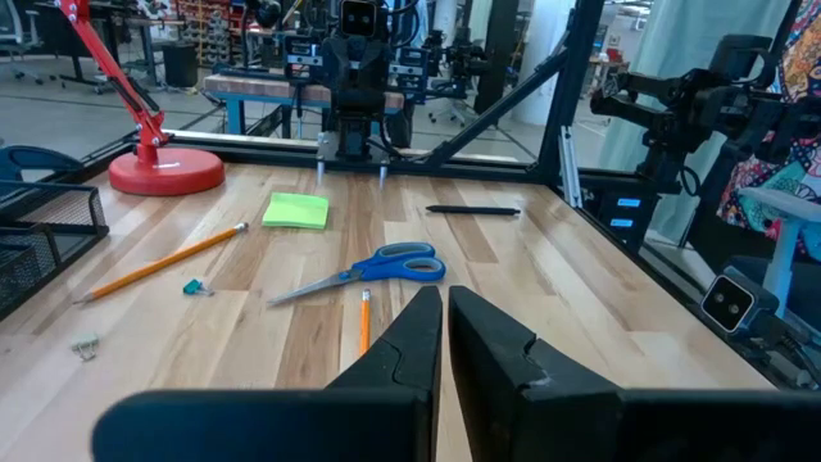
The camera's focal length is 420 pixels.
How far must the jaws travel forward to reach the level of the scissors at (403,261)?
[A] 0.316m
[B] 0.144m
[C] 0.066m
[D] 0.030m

A

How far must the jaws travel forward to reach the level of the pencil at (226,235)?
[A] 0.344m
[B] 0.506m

A

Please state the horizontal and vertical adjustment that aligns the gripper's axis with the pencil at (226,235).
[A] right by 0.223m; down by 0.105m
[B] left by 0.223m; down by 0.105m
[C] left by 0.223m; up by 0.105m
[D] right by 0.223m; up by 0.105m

B

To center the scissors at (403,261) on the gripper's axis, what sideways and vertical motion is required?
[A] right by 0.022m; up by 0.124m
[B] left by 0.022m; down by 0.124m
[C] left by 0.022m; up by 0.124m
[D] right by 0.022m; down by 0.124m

B

